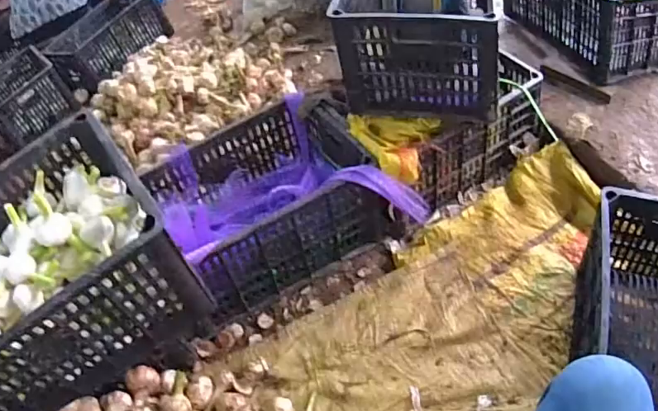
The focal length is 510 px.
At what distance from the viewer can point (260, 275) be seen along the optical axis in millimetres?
943

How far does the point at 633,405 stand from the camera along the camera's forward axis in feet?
1.34

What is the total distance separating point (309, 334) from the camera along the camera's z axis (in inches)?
36.71

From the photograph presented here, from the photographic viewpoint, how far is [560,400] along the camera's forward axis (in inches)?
17.88

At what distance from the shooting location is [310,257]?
99.9 centimetres

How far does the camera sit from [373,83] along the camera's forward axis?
0.95 metres

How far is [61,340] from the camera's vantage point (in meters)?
0.57

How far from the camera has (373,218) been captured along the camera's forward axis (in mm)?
1010
